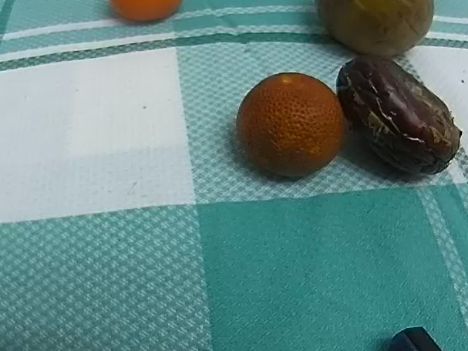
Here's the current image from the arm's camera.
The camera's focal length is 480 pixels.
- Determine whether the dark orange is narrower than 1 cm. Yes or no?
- no
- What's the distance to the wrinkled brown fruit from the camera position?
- approx. 12.4 cm
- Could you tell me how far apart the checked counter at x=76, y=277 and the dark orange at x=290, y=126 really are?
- approx. 7.0 cm
